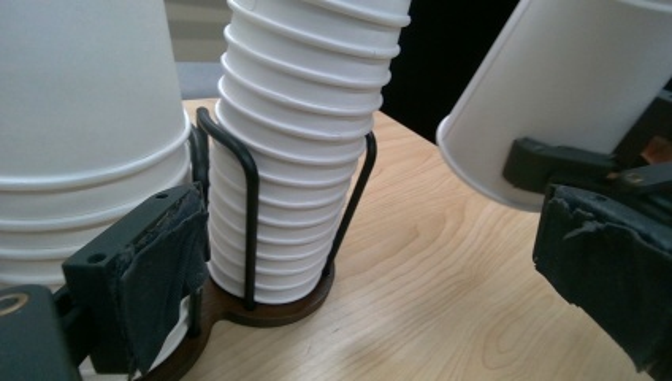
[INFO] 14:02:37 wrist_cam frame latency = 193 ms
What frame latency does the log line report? The log line reports a frame latency of 193 ms.
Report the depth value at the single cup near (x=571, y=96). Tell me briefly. 143 mm.
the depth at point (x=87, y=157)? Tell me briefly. About 108 mm.
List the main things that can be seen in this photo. White cups, cup holder, wooden table, black gripper fingers
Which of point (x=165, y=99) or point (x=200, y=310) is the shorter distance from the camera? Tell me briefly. Should be point (x=165, y=99).
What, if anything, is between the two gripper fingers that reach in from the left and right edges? The two fingers are spread apart and do not appear to be gripping anything between them.
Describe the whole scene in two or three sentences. Stacks of white cups stand upside down in a holder with black wire supports and a dark brown base, on a light wood-grain table. Another white cup is tilted at the right, against a dark mechanical part. Black gripper fingers with worn, wrinkled coverings reach in from both sides.
